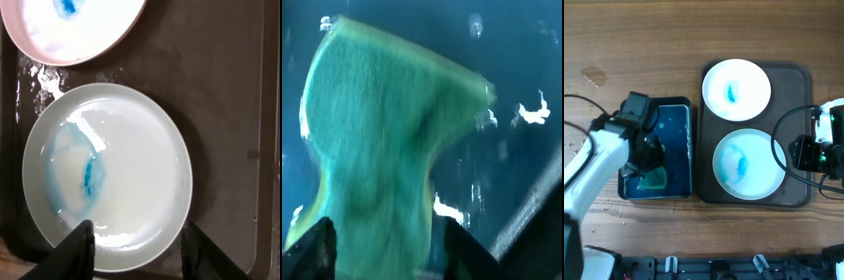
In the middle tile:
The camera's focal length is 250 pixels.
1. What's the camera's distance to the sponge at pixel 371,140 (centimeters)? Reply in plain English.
The sponge at pixel 371,140 has a depth from the camera of 10.1 cm.
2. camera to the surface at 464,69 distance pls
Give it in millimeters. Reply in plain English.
Seen from the camera, the surface at 464,69 lies at a depth of 117 mm.
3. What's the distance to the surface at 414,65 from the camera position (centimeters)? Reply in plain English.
Looking through the camera, the surface at 414,65 is about 9.5 cm away.
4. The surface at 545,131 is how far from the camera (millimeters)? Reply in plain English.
The z-distance from the camera to the surface at 545,131 is 141 mm.
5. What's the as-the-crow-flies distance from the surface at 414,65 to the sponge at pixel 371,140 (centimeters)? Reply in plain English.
The estimated distance from the sponge at pixel 371,140 to the surface at 414,65 is 3.3 cm.
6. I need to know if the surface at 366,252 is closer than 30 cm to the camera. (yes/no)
yes
